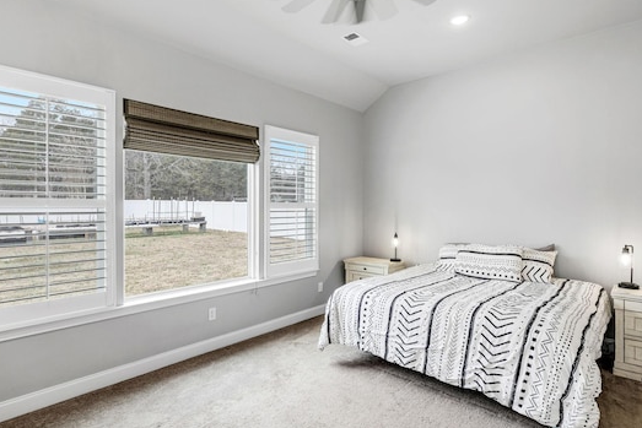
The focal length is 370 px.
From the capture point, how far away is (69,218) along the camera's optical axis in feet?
8.25

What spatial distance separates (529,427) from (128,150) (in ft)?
11.1

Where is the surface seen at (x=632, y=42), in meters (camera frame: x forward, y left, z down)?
(3.34, -2.72, -1.50)

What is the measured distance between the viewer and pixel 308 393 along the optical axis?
2673mm

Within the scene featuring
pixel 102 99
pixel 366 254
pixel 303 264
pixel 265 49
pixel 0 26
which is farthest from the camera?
pixel 366 254

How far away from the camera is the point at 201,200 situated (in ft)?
11.5

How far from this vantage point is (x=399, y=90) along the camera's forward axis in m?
4.80

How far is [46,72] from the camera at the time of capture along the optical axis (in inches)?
94.9

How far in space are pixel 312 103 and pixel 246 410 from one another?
3287 millimetres

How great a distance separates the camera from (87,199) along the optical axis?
8.56 ft

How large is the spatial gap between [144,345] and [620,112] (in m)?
4.54

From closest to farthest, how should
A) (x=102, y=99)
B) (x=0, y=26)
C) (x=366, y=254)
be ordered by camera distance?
(x=0, y=26)
(x=102, y=99)
(x=366, y=254)

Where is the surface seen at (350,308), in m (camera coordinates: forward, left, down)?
(3.08, -0.24, 0.78)

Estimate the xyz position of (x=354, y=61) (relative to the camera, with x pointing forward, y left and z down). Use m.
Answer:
(4.09, -0.36, -1.67)

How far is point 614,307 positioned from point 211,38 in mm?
3990

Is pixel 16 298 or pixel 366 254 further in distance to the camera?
pixel 366 254

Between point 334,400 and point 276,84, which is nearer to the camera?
point 334,400

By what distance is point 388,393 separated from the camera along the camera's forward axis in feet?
8.84

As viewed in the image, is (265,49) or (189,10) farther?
(265,49)

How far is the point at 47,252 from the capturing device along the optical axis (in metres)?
2.39

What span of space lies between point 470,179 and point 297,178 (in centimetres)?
196

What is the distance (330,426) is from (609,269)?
2.93 metres

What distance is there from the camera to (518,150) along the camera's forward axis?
13.0 ft
